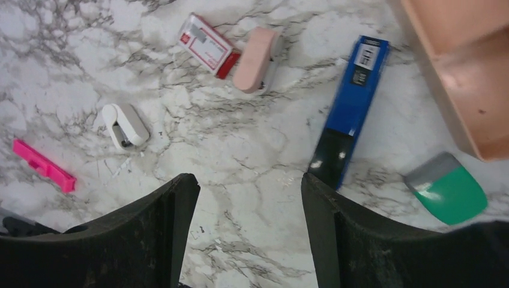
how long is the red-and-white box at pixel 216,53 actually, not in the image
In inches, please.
2.9
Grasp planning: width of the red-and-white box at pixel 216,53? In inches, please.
1.4
